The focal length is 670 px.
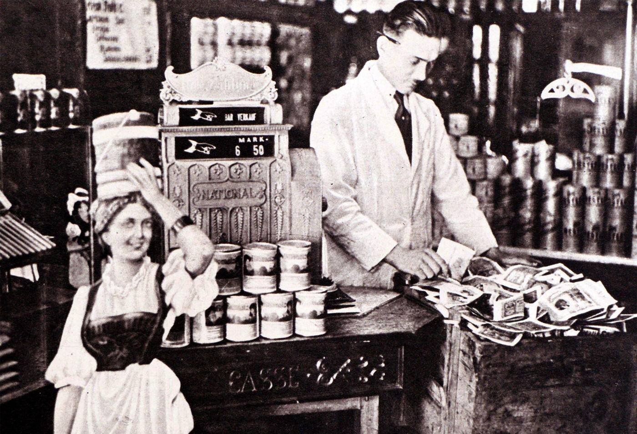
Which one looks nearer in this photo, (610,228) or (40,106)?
(40,106)

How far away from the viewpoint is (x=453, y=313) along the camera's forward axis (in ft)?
8.20

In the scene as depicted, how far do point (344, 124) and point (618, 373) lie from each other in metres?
1.43

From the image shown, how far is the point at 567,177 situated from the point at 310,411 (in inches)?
66.0

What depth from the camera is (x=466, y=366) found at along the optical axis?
235 centimetres

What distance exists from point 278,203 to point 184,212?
34cm

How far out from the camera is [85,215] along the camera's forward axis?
8.16ft

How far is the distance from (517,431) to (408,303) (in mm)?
628

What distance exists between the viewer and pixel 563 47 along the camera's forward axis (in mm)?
3064

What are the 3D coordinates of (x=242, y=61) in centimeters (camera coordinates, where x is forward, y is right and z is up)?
(271, -31, 62)

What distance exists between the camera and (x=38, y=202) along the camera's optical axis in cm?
246

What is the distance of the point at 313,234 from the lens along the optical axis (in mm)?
2533

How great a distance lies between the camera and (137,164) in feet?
7.90

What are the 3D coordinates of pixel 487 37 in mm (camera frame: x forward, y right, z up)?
(3020, 757, 803)

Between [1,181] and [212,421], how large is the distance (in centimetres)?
114

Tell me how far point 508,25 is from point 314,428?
1.94 metres

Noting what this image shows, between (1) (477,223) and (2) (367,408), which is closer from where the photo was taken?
(2) (367,408)

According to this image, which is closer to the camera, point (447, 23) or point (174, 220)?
point (174, 220)

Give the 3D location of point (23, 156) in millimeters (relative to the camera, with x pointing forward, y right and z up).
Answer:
(2432, -1066, 218)

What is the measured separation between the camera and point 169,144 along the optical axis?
238 cm

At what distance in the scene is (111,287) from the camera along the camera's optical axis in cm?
239
